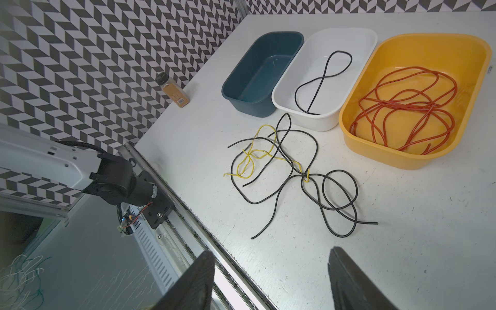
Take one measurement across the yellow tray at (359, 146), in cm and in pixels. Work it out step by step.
Physical size ≈ 25.2 cm
Edge pixels: (385, 163), (436, 33)
Apparent size = √((436 − 385)² + (163 − 33)²) = 140 px
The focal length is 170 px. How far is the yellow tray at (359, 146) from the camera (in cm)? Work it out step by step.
Depth = focal length × physical size ÷ apparent size = 170 × 25.2 ÷ 140 = 30.6 cm
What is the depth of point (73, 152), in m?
0.310
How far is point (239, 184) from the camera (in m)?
0.424
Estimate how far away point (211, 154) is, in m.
0.501
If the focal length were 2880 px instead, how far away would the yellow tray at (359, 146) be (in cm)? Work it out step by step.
Depth = focal length × physical size ÷ apparent size = 2880 × 25.2 ÷ 140 = 518.4 cm
